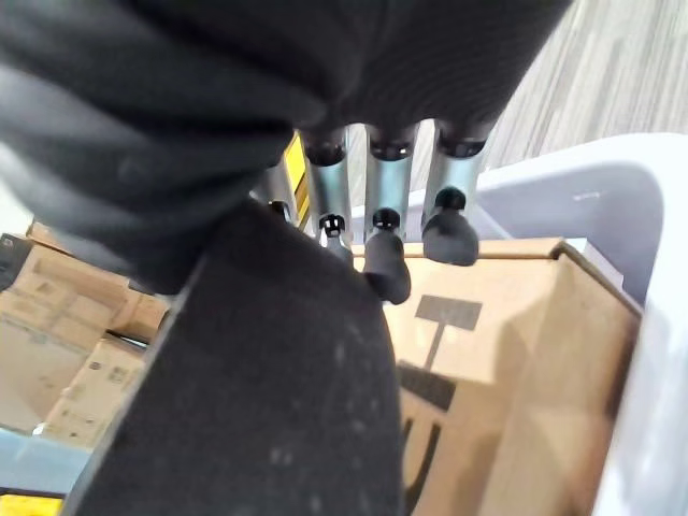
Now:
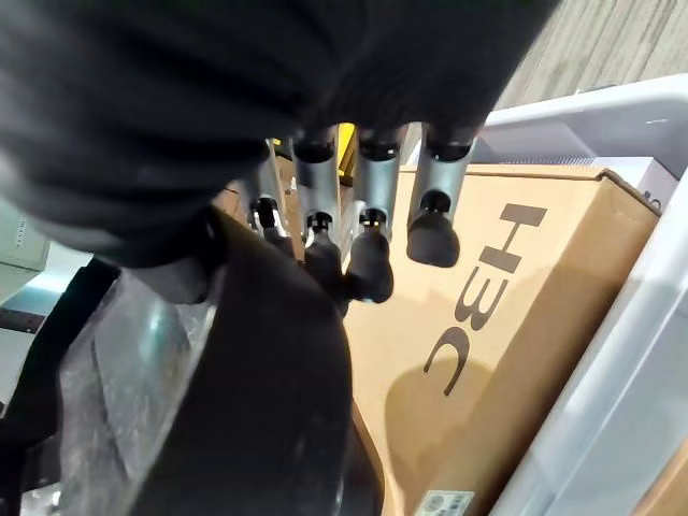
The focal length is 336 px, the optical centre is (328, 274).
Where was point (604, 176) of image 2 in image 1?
[562, 253]
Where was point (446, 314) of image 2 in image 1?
hidden
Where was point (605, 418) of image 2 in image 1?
out of view
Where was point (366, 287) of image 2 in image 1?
moved
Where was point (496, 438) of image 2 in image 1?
out of view
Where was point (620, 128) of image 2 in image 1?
[542, 206]
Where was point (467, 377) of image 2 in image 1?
out of view
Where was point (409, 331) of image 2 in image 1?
hidden
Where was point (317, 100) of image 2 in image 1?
on the gripper
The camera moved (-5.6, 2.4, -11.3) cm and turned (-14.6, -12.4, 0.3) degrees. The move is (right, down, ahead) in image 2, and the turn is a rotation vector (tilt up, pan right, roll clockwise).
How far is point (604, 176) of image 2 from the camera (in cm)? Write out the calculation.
In image 1: (562, 253)
Lens distortion: small
Corrected for the turn = (562, 253) rotated by (14.6, 12.4, -0.3) degrees = (711, 147)
Shift in x = 711 - 604 = 107 px
Pixels from centre = 711 - 328 = 383 px
Depth = (focal length * move right - pixels from centre * move ahead) / shift = (336 * (-5.6) - 383 * (-11.3)) / 107 = (-1881.6 - (-4327.9)) / 107 = 2446.3 / 107 = 22.9 cm
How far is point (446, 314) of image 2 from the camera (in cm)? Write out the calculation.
In image 1: hidden, so can't triangulate
Estimated depth ≈ 31.9 cm
